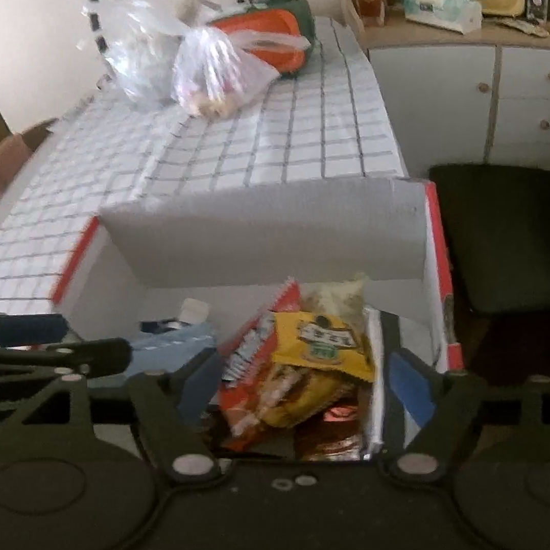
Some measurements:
Distance to the camera of the red-edged white cardboard box at [225, 249], compared with the yellow packet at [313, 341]: farther.
To place the yellow packet at the red-edged white cardboard box at [225, 249], the robot would have to move it horizontally to the left in the image.
Considering only the image's vertical axis, the way the yellow packet lies from the red-edged white cardboard box at [225, 249] is down.
